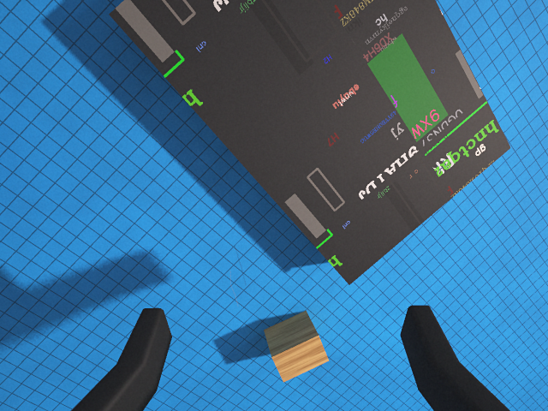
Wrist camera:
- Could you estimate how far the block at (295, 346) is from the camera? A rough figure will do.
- Approximately 21 cm.
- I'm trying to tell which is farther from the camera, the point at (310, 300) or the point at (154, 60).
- The point at (310, 300).
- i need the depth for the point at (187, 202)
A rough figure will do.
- Approximately 20 cm.
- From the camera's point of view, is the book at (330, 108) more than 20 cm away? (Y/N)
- N.
